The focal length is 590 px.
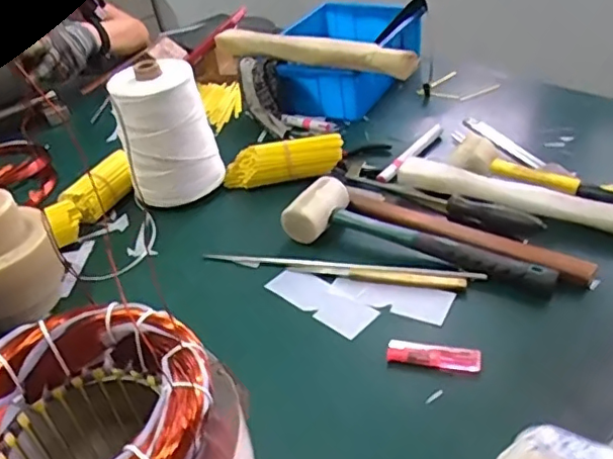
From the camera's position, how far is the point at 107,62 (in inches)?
47.85

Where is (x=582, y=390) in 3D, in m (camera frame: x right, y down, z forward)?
(0.227, 0.133, 0.487)

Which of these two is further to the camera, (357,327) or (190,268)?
(190,268)

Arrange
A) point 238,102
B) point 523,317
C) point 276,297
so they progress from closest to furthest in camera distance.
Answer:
point 523,317 < point 276,297 < point 238,102

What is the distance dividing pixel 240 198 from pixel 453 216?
0.890 ft

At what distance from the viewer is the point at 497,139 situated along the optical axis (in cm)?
80.3

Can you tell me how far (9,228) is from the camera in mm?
565

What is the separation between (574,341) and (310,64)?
0.53 meters

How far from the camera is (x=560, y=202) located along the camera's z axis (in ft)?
2.09

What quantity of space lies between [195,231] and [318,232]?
0.514 feet

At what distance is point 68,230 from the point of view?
0.71 metres

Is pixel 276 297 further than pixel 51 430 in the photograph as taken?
Yes

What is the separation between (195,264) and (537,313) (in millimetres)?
359

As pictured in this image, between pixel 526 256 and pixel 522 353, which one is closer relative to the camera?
pixel 522 353

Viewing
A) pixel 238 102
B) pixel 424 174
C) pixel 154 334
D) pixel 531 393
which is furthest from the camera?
pixel 238 102

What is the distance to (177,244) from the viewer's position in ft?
2.27

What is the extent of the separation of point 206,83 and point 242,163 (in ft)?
1.22

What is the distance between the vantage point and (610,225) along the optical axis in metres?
0.62

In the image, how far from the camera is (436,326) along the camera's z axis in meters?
0.55

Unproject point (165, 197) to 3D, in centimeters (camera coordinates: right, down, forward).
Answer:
(-17.7, -4.0, 74.4)

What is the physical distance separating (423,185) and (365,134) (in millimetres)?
189

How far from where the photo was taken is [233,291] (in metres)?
0.63

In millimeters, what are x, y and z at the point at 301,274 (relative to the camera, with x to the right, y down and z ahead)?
(-5, 48, 628)
